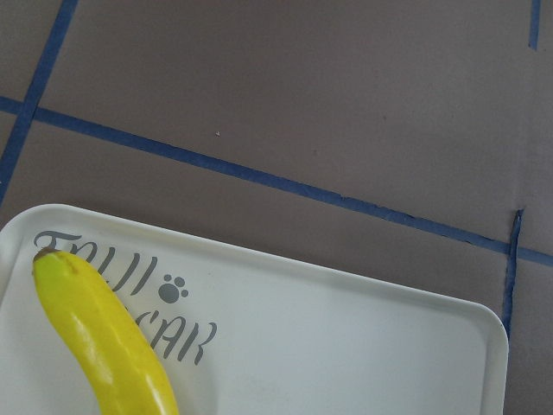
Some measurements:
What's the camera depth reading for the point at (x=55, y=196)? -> 27.2 centimeters
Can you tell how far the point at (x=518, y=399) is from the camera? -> 33.3 centimeters
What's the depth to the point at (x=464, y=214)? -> 34.8 centimeters
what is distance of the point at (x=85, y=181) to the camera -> 27.8 centimeters
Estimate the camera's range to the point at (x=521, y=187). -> 36.7 centimeters
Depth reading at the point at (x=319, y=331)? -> 29.9 centimeters
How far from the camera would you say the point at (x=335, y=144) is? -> 32.8 centimeters
